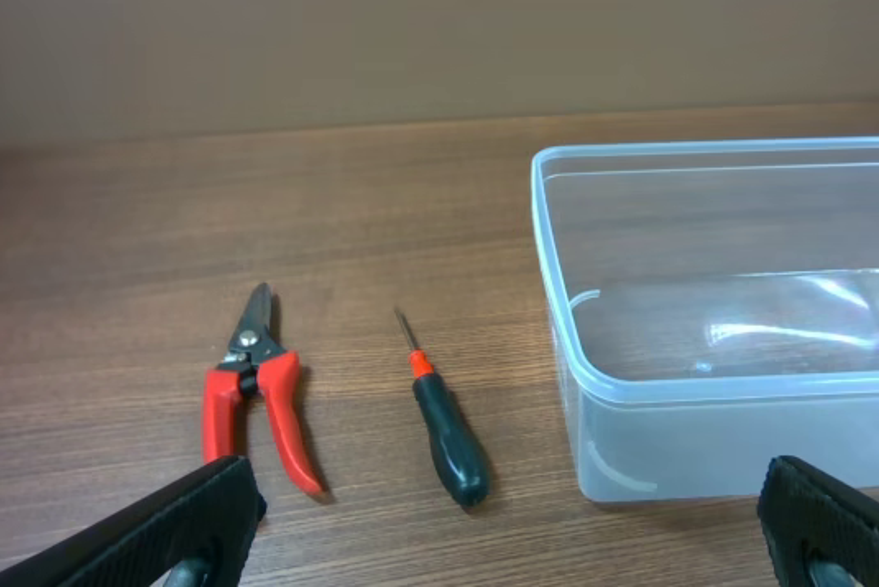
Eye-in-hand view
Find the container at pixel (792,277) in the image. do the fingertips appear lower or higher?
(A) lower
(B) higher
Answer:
A
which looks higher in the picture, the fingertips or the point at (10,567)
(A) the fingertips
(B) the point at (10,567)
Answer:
A
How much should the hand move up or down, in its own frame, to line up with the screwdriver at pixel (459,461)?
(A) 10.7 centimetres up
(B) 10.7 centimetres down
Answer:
B
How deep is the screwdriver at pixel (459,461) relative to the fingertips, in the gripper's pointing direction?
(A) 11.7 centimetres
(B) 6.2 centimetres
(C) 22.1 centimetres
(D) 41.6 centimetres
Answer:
A
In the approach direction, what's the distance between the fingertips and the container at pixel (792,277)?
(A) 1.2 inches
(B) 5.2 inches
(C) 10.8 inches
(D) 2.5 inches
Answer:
C
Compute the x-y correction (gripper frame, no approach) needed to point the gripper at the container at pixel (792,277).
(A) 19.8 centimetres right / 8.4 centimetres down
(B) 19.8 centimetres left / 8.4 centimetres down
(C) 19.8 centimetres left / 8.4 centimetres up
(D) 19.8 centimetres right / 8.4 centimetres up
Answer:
A
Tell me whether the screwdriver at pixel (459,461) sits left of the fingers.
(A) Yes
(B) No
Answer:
A
